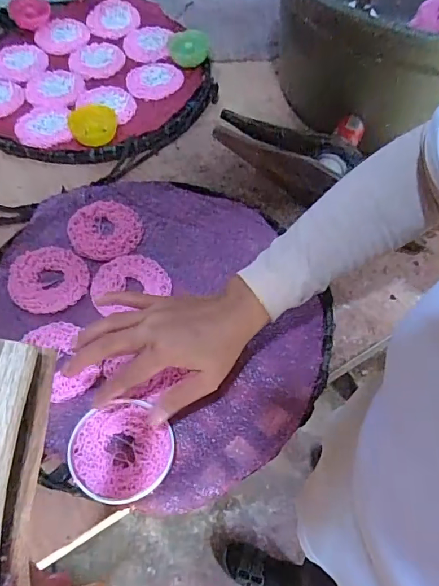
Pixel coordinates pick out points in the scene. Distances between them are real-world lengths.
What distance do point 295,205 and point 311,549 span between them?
0.384 meters

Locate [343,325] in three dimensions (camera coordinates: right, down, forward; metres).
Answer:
(0.130, 0.037, 0.466)

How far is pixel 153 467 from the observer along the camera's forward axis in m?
0.365

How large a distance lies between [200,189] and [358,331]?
0.814 ft

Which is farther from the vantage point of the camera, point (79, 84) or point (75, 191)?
point (79, 84)

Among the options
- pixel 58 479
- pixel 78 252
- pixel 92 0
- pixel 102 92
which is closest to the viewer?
pixel 58 479

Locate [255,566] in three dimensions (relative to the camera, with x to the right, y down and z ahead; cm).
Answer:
(9.4, 71.4, 110.4)

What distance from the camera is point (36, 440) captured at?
0.198m

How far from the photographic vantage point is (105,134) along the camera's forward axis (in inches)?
23.02

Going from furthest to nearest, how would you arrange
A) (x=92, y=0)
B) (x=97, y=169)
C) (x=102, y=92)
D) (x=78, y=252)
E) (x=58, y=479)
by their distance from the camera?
(x=92, y=0) > (x=102, y=92) > (x=97, y=169) > (x=78, y=252) > (x=58, y=479)

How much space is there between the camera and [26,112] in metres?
0.620

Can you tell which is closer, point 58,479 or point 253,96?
point 58,479

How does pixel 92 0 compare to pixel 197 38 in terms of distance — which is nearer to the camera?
pixel 197 38

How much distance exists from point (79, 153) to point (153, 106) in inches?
5.07

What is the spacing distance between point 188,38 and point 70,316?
456 millimetres

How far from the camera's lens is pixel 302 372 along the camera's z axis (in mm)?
420

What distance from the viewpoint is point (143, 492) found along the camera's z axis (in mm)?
350

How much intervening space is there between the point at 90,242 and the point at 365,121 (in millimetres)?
351

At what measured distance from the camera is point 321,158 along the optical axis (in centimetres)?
52.7

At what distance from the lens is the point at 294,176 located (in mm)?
522

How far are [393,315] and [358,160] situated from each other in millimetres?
183

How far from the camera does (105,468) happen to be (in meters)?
0.366

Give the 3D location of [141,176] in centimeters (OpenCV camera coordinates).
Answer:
(-9.6, -13.8, 55.9)
